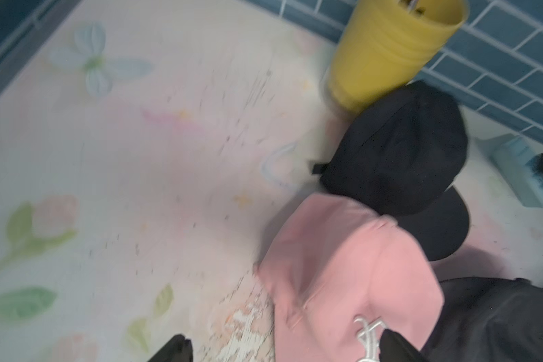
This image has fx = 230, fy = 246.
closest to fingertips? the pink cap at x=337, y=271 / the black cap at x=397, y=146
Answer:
the pink cap
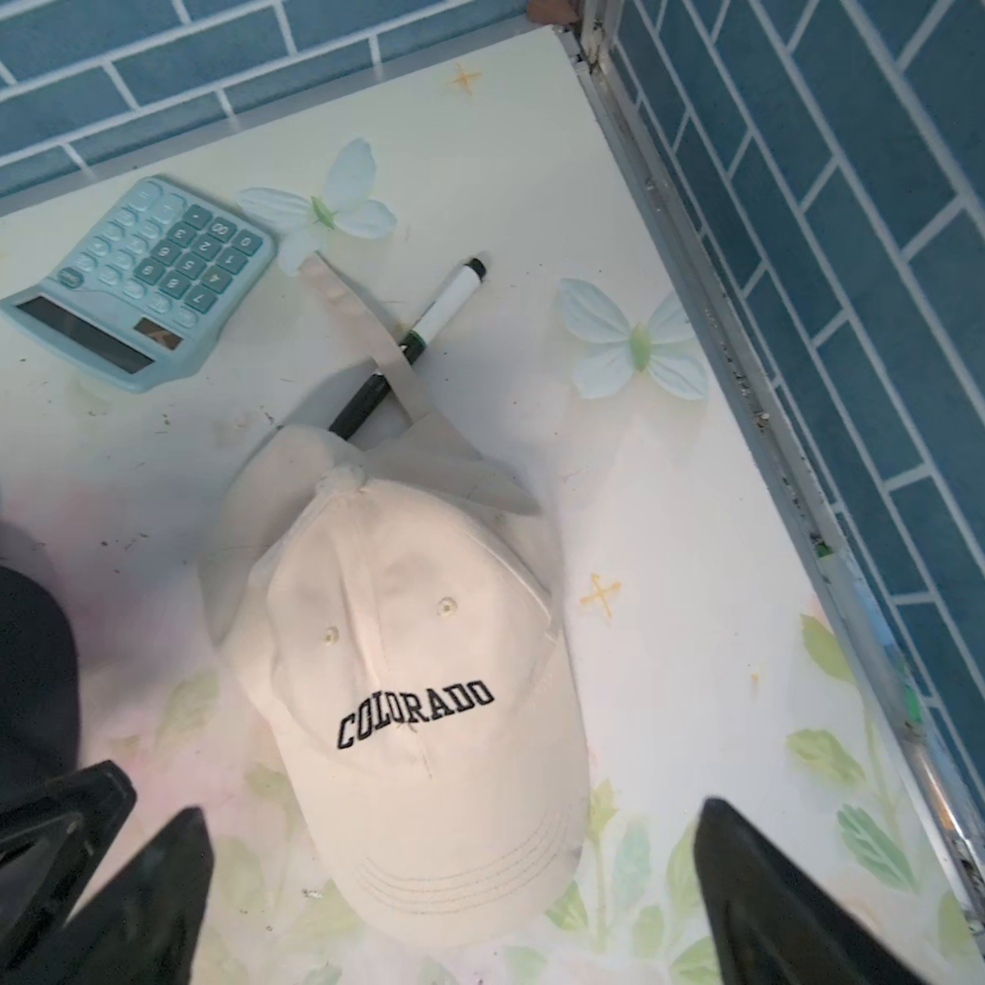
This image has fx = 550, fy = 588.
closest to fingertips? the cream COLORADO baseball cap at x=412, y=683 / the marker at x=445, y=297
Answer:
the cream COLORADO baseball cap
